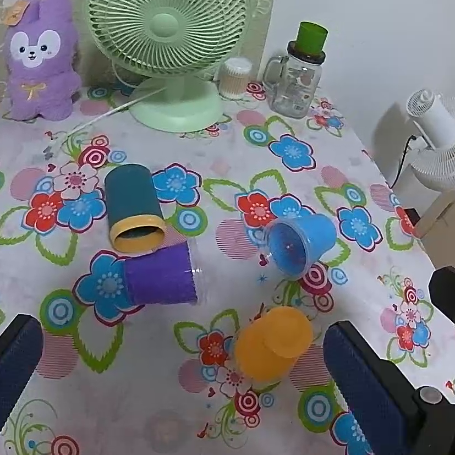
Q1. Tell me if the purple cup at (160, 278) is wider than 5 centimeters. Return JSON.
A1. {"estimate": true}

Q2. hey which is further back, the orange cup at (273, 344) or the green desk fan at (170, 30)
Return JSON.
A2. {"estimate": "green desk fan"}

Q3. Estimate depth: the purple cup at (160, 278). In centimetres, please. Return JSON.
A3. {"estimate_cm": 34.2}

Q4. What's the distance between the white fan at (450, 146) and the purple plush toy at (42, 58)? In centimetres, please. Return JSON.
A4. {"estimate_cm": 96.2}

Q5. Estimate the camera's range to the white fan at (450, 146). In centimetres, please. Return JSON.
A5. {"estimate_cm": 66.5}

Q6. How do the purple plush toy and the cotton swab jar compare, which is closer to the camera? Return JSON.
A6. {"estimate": "purple plush toy"}

